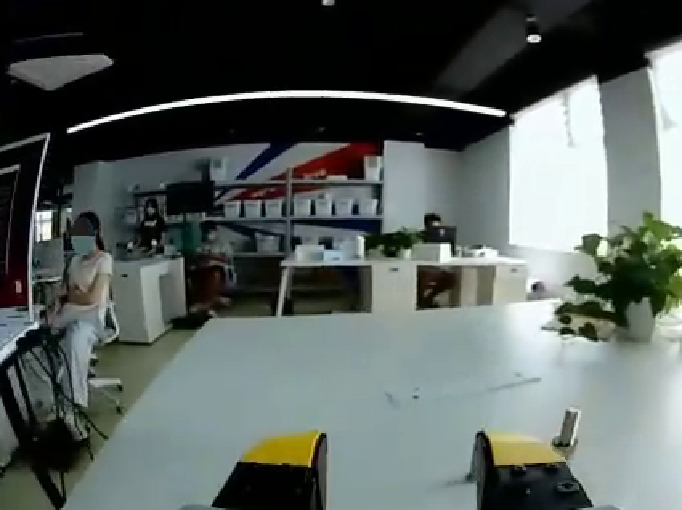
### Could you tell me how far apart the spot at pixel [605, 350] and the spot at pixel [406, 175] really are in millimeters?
4500 millimetres

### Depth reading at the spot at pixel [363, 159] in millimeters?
4885 millimetres

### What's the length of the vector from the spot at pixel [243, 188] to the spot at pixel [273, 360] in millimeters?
4428 millimetres

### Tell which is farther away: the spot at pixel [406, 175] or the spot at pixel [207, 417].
the spot at pixel [406, 175]

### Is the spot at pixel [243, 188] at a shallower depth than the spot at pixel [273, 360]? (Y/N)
N

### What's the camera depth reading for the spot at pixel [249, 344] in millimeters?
783 millimetres

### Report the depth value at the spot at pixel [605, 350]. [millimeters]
582 millimetres

